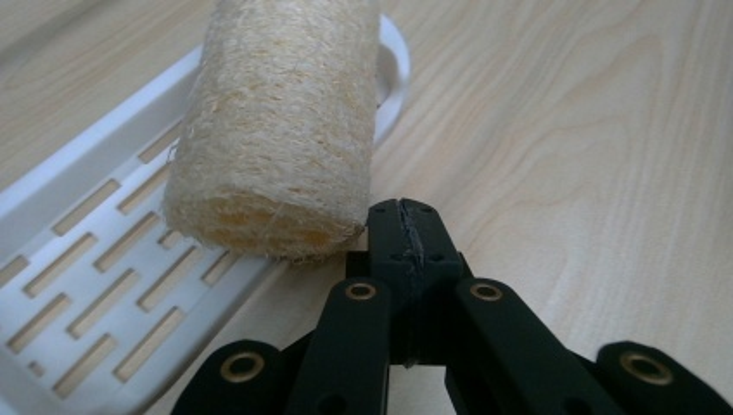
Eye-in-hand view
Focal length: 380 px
Compared with the cream loofah, is the point at (628, 312) farther from the camera? (yes/no)
(Use none if it's out of view.)
yes
How far apart are the point at (673, 270) and the white slotted rack near (95, 286) in real space, point to point (mm)? (Use none if it's out of view.)
186
